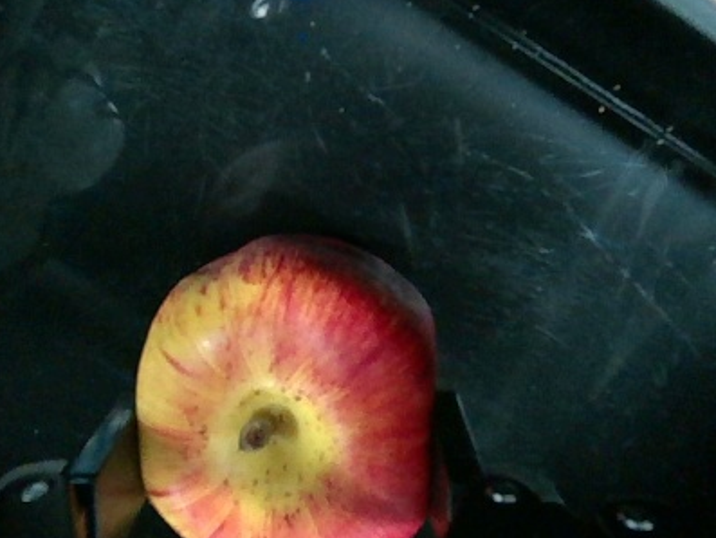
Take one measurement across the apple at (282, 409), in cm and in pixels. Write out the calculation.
Physical size ≈ 5.9 cm
Edge pixels: (135, 404), (429, 414)
Apparent size = √((429 − 135)² + (414 − 404)²) = 294 px
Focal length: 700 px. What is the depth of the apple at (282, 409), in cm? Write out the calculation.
Depth = focal length × physical size ÷ apparent size = 700 × 5.9 ÷ 294 = 14.0 cm
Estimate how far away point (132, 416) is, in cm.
14.9
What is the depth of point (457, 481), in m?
0.12
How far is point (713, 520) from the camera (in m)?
0.22
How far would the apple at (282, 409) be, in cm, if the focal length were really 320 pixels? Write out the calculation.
Depth = focal length × physical size ÷ apparent size = 320 × 5.9 ÷ 294 = 6.4 cm
